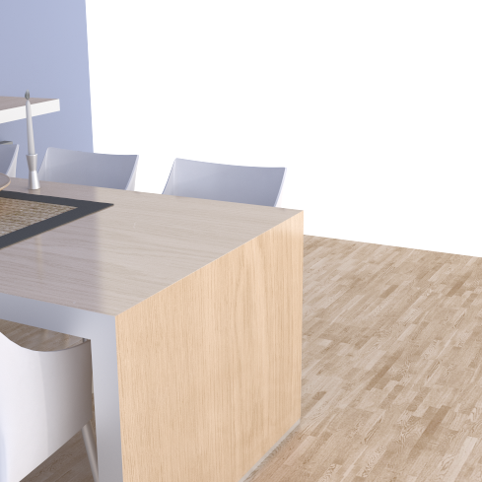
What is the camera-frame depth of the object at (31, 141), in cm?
304.5
